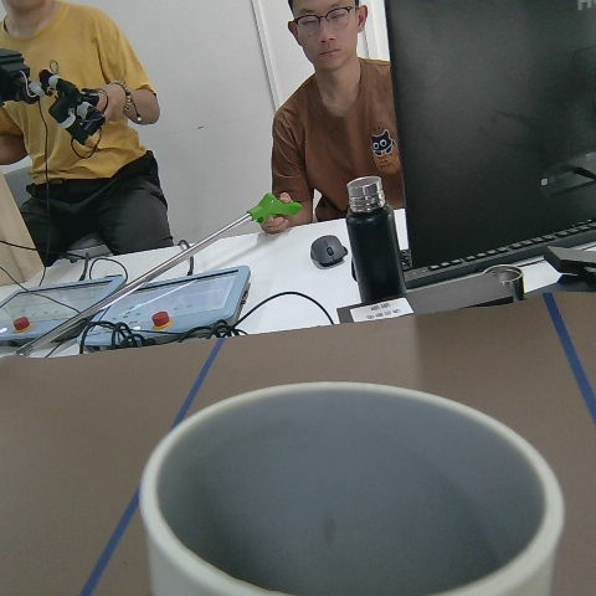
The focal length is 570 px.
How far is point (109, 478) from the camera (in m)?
0.55
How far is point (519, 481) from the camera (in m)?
0.12
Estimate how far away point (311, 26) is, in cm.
141.3
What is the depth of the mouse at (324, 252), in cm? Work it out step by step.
Physical span ≈ 7.0 cm
Edges: (310, 259), (342, 244)
Apparent span = √((342 - 310)² + (259 - 244)²) = 35 px
Distance = focal length · physical span / apparent span = 570 · 7.0 / 35 = 114.0 cm
